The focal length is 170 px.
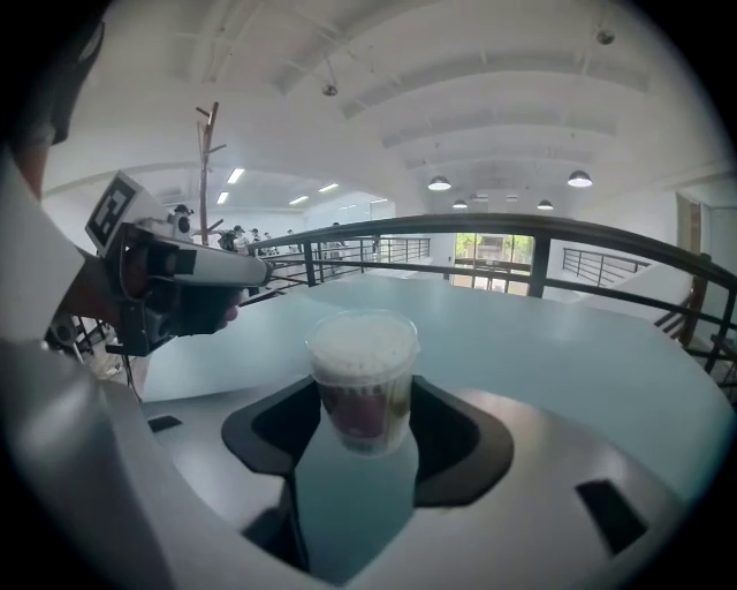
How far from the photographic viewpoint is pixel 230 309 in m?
0.149

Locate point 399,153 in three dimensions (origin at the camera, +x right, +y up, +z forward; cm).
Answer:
(87.8, 392.1, 413.4)

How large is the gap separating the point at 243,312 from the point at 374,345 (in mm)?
503

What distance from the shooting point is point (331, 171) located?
135.44 inches

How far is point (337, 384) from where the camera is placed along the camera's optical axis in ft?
0.228

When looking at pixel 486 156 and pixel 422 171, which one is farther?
pixel 422 171

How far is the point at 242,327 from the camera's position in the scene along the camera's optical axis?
0.351m

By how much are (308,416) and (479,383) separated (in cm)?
21.6

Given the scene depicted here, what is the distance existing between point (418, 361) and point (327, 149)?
14.293 feet

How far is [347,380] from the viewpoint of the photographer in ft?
0.223

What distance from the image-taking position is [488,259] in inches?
223.73

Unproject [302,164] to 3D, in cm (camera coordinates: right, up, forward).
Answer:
(-133.8, 261.0, 295.7)

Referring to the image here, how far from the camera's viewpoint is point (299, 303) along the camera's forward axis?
494 millimetres

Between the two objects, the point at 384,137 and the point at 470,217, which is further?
the point at 384,137

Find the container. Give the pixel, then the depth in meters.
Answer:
[364,358], 0.074 meters

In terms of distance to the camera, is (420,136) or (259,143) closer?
(259,143)

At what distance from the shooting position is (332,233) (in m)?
1.103

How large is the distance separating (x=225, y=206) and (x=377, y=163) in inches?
193.20
